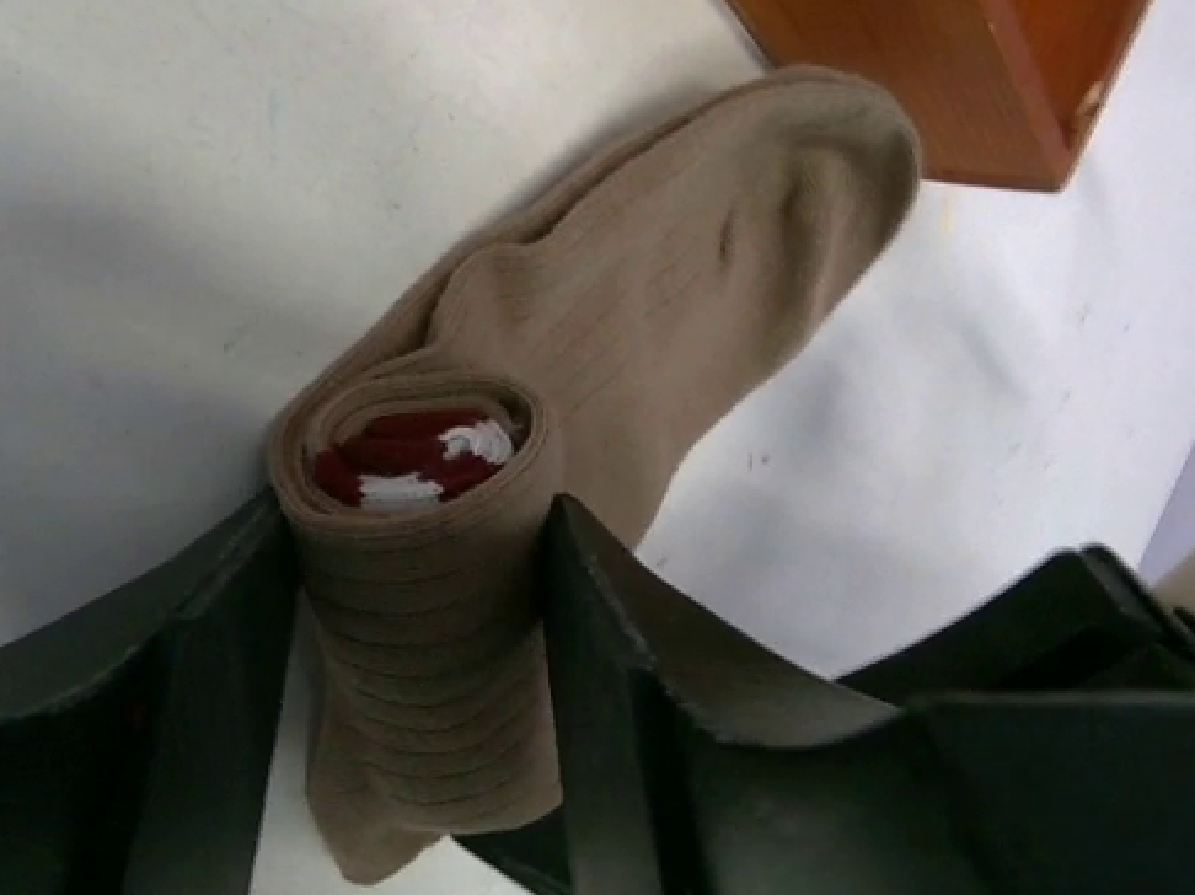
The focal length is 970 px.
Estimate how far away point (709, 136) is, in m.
0.18
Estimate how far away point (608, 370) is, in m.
0.18
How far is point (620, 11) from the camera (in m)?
0.17
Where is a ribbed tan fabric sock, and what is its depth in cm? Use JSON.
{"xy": [615, 313], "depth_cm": 18.1}
